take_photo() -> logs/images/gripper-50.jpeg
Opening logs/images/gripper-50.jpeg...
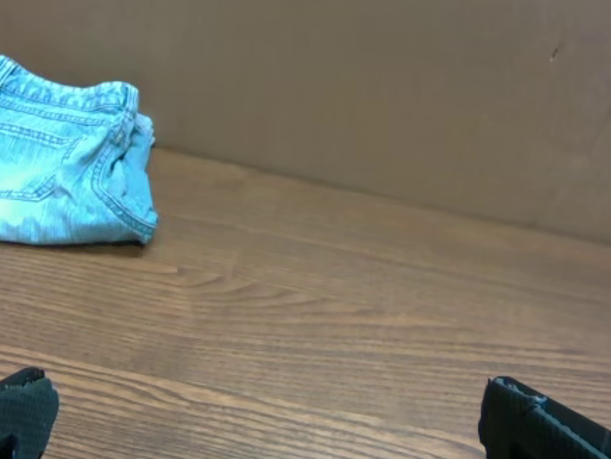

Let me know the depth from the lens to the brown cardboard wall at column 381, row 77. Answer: 544 millimetres.
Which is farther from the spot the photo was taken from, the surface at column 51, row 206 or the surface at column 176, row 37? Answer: The surface at column 176, row 37.
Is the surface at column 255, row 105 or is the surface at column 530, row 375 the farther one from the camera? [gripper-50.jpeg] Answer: The surface at column 255, row 105.
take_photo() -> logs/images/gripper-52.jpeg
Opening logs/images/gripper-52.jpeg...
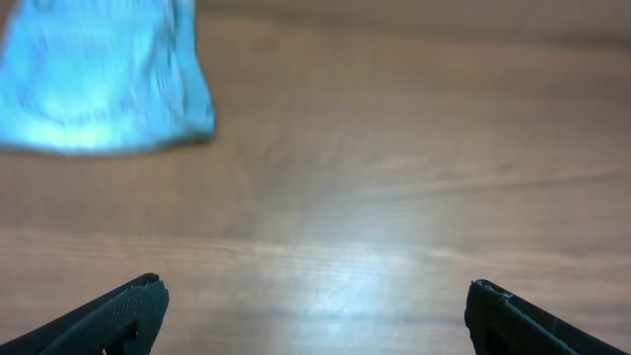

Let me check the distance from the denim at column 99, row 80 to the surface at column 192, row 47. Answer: 126 millimetres.
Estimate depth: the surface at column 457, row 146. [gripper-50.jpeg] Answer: 590 millimetres.
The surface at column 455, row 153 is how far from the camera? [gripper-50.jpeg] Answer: 597 millimetres.
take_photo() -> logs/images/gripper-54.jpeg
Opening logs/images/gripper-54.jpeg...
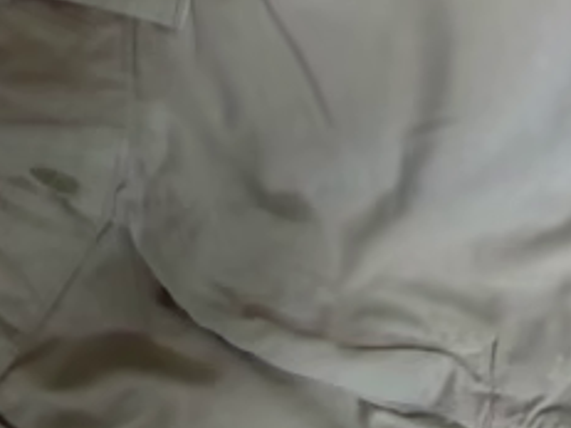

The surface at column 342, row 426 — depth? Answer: 296 millimetres.
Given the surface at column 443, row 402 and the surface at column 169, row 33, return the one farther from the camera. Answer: The surface at column 443, row 402.
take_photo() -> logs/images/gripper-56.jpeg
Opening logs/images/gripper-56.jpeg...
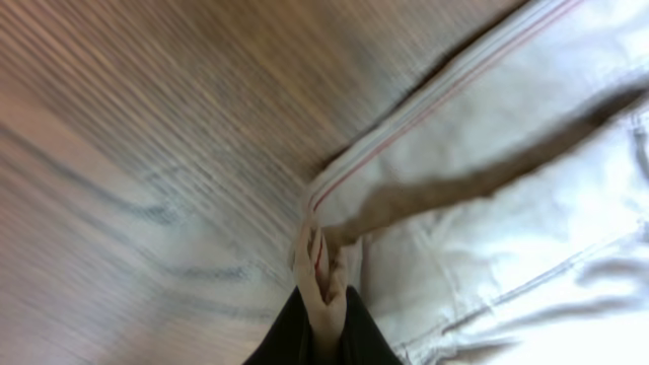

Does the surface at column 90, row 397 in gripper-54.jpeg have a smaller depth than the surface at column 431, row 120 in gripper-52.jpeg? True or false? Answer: True.
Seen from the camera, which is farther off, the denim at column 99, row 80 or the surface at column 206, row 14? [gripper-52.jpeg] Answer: The surface at column 206, row 14.
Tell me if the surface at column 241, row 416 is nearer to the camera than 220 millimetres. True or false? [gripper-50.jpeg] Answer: False.
